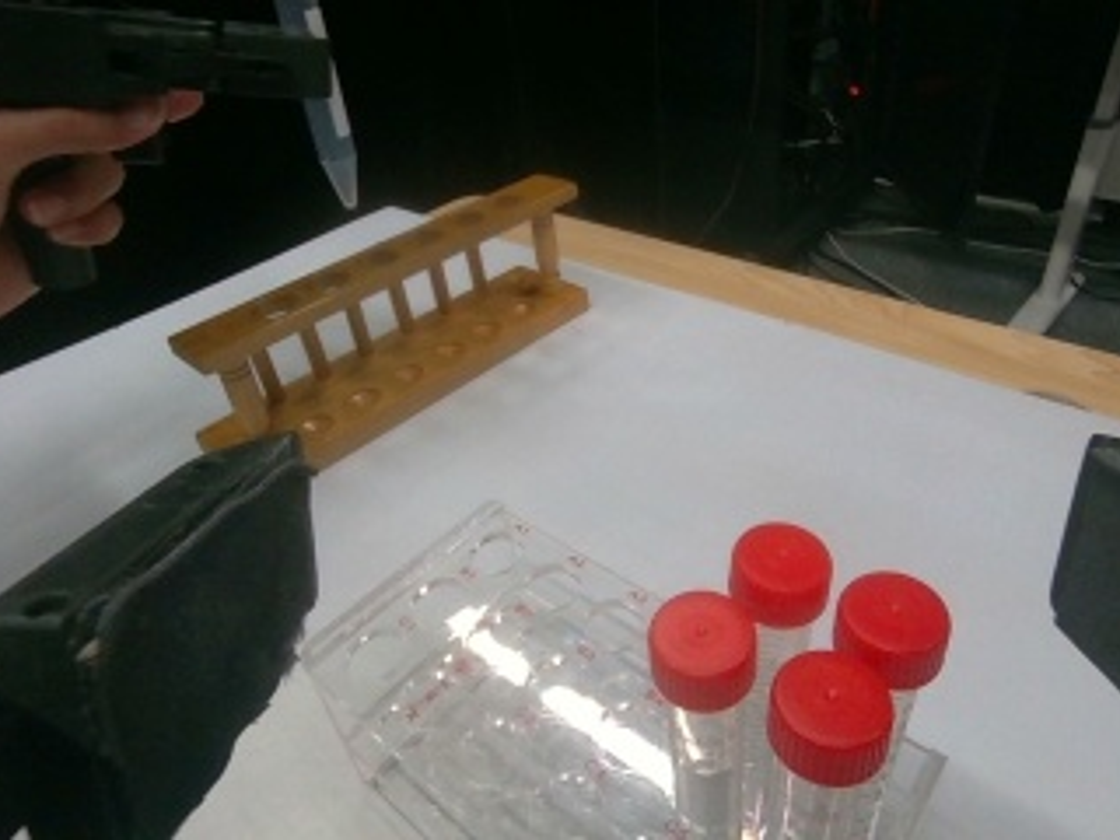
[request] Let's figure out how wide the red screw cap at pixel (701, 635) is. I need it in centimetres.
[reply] Looks like 1.9 cm.
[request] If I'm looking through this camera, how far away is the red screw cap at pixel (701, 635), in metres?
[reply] 0.144 m.
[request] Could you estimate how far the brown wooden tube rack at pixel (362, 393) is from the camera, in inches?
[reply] Around 16.7 in.
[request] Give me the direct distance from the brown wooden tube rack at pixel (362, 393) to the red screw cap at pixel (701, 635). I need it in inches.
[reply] It comes to 12.7 in.
